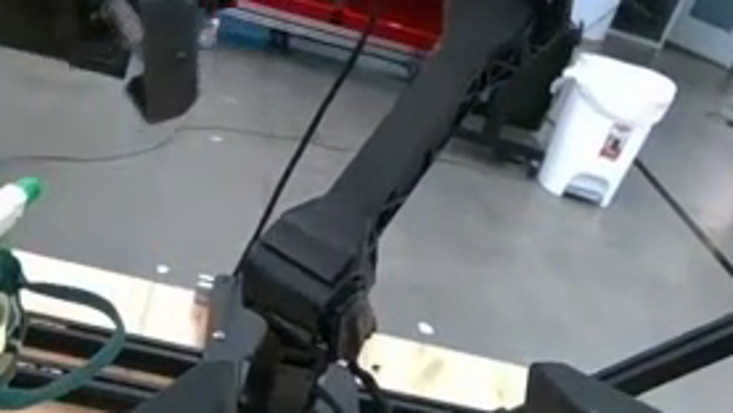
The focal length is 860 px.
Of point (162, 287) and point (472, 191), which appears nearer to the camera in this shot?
point (162, 287)

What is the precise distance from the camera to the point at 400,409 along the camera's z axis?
0.688 metres

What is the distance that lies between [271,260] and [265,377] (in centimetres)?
9.2

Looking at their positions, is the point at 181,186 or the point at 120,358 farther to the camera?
the point at 181,186

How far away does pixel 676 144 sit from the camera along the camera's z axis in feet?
17.524

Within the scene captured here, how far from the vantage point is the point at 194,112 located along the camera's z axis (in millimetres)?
3483

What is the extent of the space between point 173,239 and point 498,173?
1.867 m

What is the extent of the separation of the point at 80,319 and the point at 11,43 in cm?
39.4

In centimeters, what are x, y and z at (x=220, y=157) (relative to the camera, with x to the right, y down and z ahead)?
(-55.6, -18.2, 322.2)

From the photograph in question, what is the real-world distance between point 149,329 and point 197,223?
6.665 ft

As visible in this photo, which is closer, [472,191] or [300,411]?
[300,411]

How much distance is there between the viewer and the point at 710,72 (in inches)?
230.81

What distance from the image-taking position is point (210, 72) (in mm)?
4040

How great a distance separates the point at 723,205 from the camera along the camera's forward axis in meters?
4.650

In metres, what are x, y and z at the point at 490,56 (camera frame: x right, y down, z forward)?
(0.085, -0.104, 0.614)

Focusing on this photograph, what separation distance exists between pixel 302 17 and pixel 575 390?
450.4 cm

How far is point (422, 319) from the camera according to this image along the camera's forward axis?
101.95 inches

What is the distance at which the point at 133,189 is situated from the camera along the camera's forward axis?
276.7 centimetres

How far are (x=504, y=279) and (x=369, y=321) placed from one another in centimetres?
245.5

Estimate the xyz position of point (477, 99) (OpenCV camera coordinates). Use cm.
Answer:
(7.8, -7.6, 62.9)

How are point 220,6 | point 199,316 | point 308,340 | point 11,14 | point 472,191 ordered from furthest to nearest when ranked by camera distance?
point 472,191
point 199,316
point 308,340
point 220,6
point 11,14

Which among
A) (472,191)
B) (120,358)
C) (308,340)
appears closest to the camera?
(308,340)

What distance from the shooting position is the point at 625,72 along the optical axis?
12.746 ft
